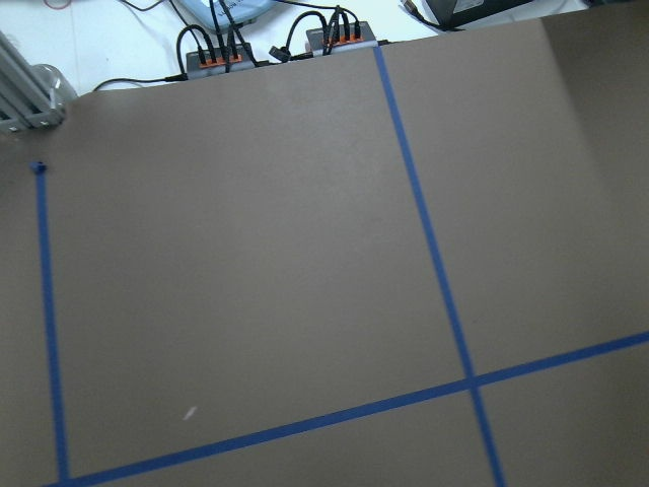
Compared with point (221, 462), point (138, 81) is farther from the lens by 231 mm.
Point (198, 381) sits 453 mm from the camera.
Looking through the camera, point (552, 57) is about 578 mm away.
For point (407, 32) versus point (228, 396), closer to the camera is point (228, 396).
